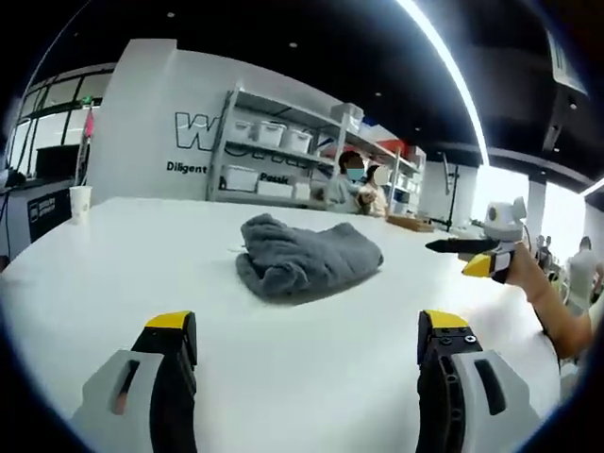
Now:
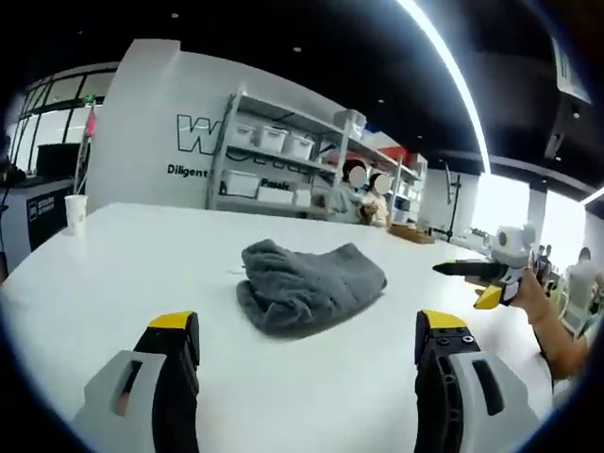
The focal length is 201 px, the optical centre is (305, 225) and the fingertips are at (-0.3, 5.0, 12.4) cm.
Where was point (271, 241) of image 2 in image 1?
[269, 215]
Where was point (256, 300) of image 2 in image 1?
[254, 268]
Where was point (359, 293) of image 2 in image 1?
[355, 265]
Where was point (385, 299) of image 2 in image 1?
[382, 276]
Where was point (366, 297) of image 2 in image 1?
[363, 270]
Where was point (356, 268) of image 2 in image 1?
[352, 243]
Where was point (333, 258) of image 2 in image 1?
[330, 235]
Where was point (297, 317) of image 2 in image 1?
[293, 281]
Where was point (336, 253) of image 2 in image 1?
[333, 231]
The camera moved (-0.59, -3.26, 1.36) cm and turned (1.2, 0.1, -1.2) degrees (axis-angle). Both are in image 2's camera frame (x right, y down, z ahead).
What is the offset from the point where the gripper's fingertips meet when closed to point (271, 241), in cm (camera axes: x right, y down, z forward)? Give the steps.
In image 1: (269, 215)
Lens distortion: small
Corrected for the turn = (269, 215) rotated by (-1.2, -0.1, 1.2) degrees = (269, 218)
Shift in y = 218 - 241 = -23 px
Pixels from centre = 218 - 225 = -7 px
Depth = (focal length * move down - pixels from centre * move ahead) / shift = (201 * (-3.26) - (-7) * 1.36) / (-23) = (-655.26 - (-9.52)) / (-23) = -645.74 / (-23) = 28.1 cm
Right of the camera = (x - centre x) * depth / focal length = (271 - 305) * 28.1 / 201 = -4.8 cm
Down from the camera = (y - centre y) * depth / focal length = (241 - 225) * 28.1 / 201 = 2.2 cm
From the fingertips = (right, down, depth) - fingertips = (-4.8, 2.2, 28.1) - (-0.3, 5.0, 12.4) = (-4.5, -2.8, 15.7) cm
Between the fingers? no
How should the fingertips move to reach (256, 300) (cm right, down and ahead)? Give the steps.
In image 1: (254, 268)
Lens distortion: too large to triangulate
Depth by eye: about 22.5 cm
Right of the camera: about -5.9 cm
Down from the camera: about 9.0 cm
From the fingertips = (right, down, depth) - fingertips = (-5.9, 9.0, 22.5) - (-0.3, 5.0, 12.4) = (-5.6, 4.0, 10.1) cm
Between the fingers? no
